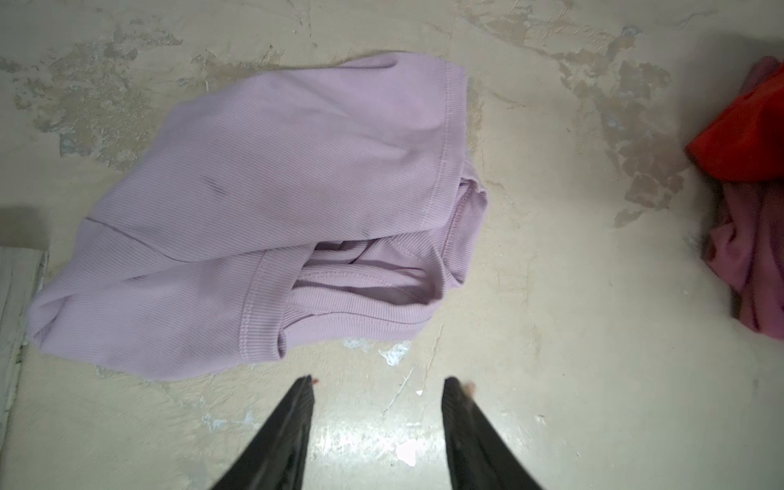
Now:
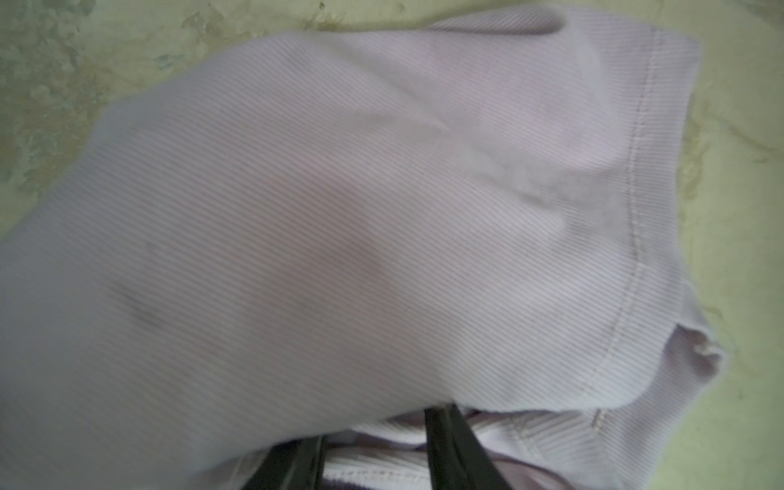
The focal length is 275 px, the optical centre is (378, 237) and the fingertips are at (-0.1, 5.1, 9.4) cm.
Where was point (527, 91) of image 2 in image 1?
[389, 94]
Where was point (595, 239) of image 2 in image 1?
[422, 154]
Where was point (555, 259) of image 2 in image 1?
[402, 164]
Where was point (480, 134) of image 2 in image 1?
[367, 117]
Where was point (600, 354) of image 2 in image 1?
[428, 198]
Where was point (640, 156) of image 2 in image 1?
[450, 121]
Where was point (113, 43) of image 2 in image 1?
[150, 74]
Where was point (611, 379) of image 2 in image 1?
[435, 209]
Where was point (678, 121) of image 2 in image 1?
[464, 103]
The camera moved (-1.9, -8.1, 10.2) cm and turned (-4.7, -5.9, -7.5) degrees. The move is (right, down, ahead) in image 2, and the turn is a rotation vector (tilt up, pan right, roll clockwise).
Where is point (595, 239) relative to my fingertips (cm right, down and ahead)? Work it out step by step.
Same point in image 1: (422, 154)
Lens distortion: small
With the camera's turn undone = (422, 154) rotated by (4.7, 5.9, 7.5) degrees = (466, 135)
Parallax in x = 466 − 595 = -129 px
Pixels from centre = 466 − 378 = 88 px
Depth = (focal length × move right − pixels from centre × move ahead) ÷ parallax = (275 × (-1.9) − 88 × 10.2) ÷ (-129) = (-522.5 − 897.6) ÷ (-129) = -1420.1 ÷ (-129) = 11.0 cm
Right of the camera = (x − centre x) × depth ÷ focal length = (595 − 378) × 11.0 ÷ 275 = 8.7 cm
Down from the camera = (y − centre y) × depth ÷ focal length = (239 − 237) × 11.0 ÷ 275 = 0.1 cm
From the fingertips = (right, down, depth) − fingertips = (8.7, 0.1, 11.0) − (-0.1, 5.1, 9.4) = (8.8, -5.0, 1.6) cm
Between the fingers? no
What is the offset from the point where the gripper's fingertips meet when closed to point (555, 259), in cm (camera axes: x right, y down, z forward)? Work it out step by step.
Same point in image 1: (402, 164)
Lens distortion: small, but non-square pixels can throw off triangulation
Depth by eye ≈ 10.2 cm
Right of the camera = (x − centre x) × depth ÷ focal length = (555 − 378) × 10.2 ÷ 275 = 6.6 cm
Down from the camera = (y − centre y) × depth ÷ focal length = (259 − 237) × 10.2 ÷ 275 = 0.8 cm
From the fingertips = (right, down, depth) − fingertips = (6.6, 0.8, 10.2) − (-0.1, 5.1, 9.4) = (6.7, -4.3, 0.8) cm
Between the fingers? no
